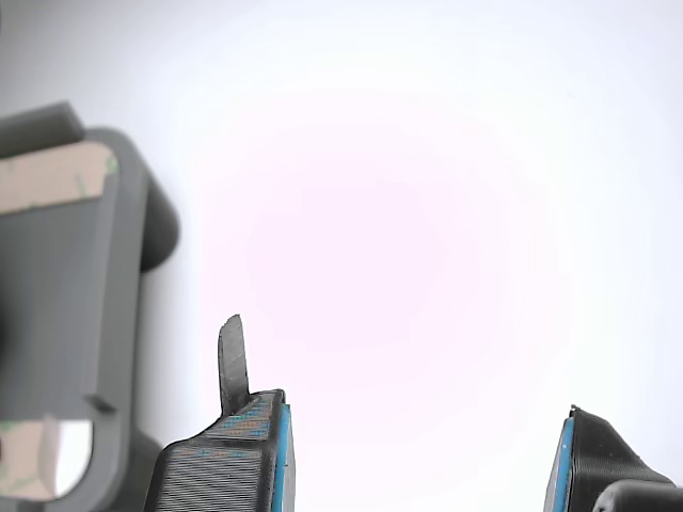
Query: Judge whether the holder at column 75, row 319 lies more than 50 cm away from the camera. Format: JSON
Result: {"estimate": false}
Query: Is the spot at column 524, row 496 farther from the camera than the spot at column 445, row 122? Format: JSON
Result: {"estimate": false}
Query: The spot at column 371, row 282 is how far from the holder at column 75, row 319 (cm)? Format: JSON
Result: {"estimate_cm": 12.6}
Query: What distance is there between the spot at column 582, row 77 and the spot at column 445, row 122 (cm)? Format: JSON
Result: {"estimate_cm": 7.8}
